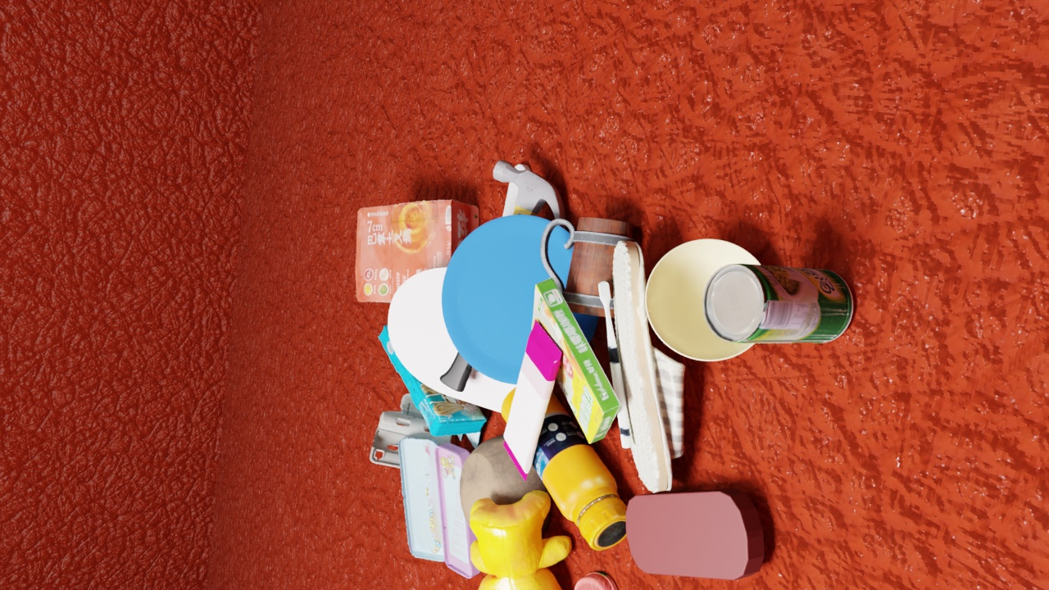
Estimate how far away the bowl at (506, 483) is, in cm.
107.6
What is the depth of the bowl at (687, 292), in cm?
74.5
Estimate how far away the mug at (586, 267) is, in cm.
90.0
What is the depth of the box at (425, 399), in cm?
122.3
